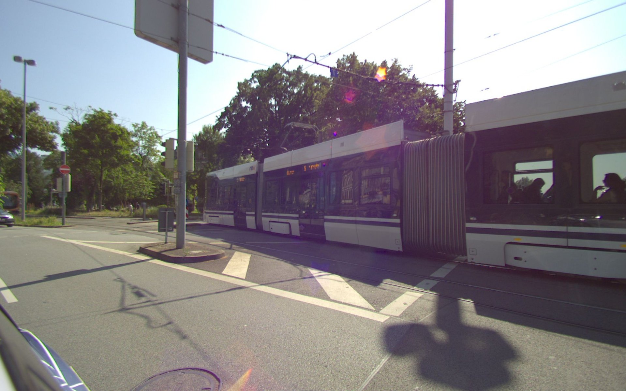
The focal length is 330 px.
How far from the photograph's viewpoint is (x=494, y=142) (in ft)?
22.1

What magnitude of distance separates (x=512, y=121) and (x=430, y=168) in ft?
6.54

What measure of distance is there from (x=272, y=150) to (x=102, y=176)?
78.3ft

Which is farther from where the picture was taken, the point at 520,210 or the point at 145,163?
the point at 145,163

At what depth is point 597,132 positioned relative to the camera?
18.2ft

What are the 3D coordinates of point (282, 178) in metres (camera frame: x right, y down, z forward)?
(-1.12, -0.66, 14.12)

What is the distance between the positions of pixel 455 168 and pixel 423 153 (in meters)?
1.03

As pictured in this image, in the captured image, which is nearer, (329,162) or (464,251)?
(464,251)

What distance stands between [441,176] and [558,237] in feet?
8.45

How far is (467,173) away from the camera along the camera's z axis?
7167 millimetres

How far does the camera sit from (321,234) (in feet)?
37.8

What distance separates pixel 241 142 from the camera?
4663cm

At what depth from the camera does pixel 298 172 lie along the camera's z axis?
42.4 ft

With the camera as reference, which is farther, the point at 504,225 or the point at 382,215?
the point at 382,215

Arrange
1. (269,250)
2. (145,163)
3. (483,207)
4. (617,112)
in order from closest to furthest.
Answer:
1. (617,112)
2. (483,207)
3. (269,250)
4. (145,163)

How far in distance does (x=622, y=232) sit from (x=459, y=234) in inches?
105

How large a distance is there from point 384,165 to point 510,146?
3.25 m

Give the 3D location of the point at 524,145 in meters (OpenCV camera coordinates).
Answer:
(4.19, -0.92, 6.32)

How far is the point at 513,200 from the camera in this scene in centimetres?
641

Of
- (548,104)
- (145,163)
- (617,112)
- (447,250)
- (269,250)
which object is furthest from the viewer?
(145,163)

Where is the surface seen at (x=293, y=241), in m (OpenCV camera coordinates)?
(-0.60, 1.93, 13.66)

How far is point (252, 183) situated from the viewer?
16647 millimetres

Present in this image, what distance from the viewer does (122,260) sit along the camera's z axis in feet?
30.1
